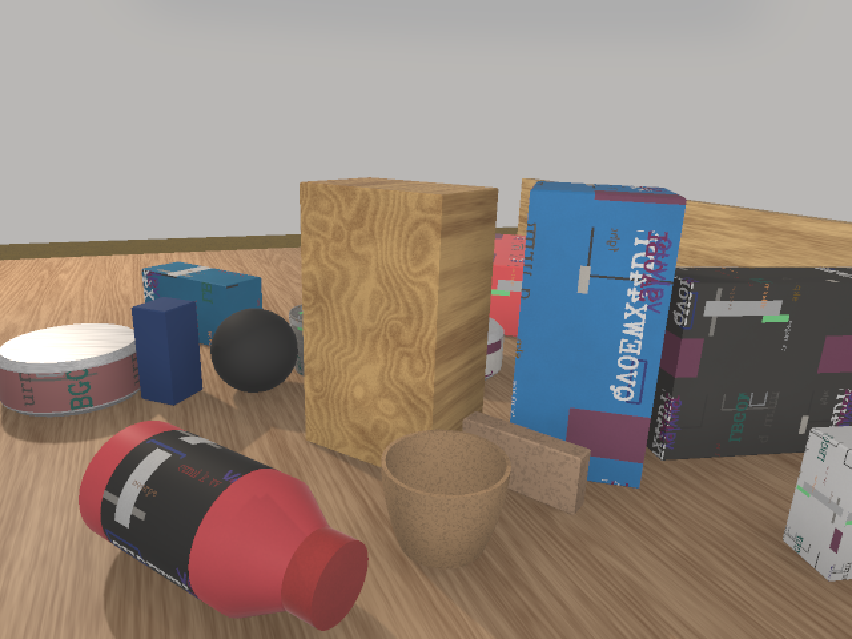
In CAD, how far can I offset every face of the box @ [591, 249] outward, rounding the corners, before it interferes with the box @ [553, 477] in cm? 0.4 centimeters.
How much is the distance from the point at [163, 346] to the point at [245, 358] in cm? 5.1 centimeters.
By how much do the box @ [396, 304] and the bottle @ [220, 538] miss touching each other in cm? 7.4 centimeters.
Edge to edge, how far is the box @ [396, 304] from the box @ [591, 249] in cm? 1.8 centimeters.
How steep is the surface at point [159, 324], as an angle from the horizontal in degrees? 90 degrees.
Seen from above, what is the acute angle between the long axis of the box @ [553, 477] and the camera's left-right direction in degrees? 36 degrees.
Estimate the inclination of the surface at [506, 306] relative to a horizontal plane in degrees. 90 degrees.
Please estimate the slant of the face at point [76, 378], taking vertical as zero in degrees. 0 degrees.
